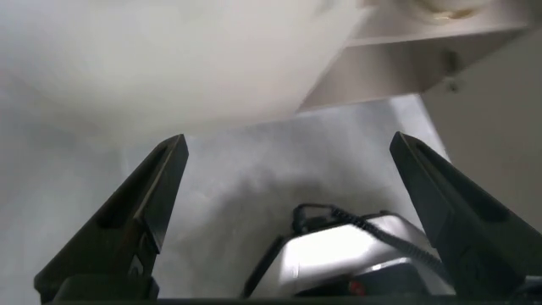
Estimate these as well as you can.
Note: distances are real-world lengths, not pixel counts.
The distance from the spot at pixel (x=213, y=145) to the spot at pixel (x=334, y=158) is 12.4 inches.
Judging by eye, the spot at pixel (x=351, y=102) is 25.6 inches from the camera.
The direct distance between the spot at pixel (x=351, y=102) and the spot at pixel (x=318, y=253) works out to 13.9 inches.
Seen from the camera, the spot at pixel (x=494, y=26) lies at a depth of 16.9 inches.
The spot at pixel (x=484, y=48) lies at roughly 22.4 inches from the camera.
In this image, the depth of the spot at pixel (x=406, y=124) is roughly 31.3 inches.
